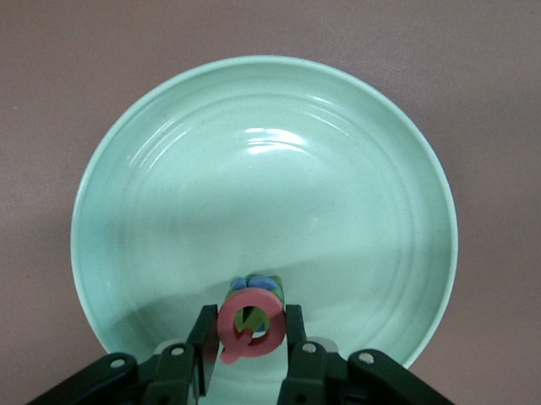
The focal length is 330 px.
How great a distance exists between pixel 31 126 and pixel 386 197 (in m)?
0.200

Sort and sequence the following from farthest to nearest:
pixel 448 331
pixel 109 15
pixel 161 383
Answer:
pixel 448 331, pixel 109 15, pixel 161 383

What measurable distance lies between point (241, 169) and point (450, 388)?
0.188 m

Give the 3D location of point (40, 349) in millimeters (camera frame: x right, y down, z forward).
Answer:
(-142, 90, 199)

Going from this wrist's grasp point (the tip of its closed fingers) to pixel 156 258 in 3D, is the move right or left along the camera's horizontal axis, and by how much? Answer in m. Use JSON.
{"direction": "left", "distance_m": 0.056}

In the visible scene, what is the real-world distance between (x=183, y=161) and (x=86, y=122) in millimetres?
58

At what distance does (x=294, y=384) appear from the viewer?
0.090 metres

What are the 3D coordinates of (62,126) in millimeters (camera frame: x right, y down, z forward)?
(-116, -43, 180)

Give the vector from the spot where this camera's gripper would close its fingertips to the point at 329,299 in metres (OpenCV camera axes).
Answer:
(0.044, -0.003, 0.028)

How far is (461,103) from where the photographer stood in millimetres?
179

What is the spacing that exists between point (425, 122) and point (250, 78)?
99 millimetres

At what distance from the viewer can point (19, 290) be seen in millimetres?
193

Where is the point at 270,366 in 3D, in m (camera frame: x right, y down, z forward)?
(-0.001, 0.099, 0.198)

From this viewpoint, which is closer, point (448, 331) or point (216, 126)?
point (216, 126)

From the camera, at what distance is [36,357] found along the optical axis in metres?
0.200

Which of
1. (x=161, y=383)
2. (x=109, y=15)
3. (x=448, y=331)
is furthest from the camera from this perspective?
(x=448, y=331)

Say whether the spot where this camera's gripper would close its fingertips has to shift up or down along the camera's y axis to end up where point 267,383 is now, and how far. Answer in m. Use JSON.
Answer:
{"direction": "down", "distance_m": 0.049}

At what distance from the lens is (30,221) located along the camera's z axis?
7.37 inches

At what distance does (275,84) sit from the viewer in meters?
0.164

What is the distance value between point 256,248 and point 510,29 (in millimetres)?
181

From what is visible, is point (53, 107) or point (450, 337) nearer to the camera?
point (53, 107)

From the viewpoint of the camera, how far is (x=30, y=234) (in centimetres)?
18.8

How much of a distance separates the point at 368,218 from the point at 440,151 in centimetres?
5.5

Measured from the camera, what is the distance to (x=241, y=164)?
0.590 ft

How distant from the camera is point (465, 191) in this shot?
18.6 centimetres

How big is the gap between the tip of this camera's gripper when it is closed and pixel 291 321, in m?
0.033

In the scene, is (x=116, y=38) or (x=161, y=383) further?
(x=116, y=38)
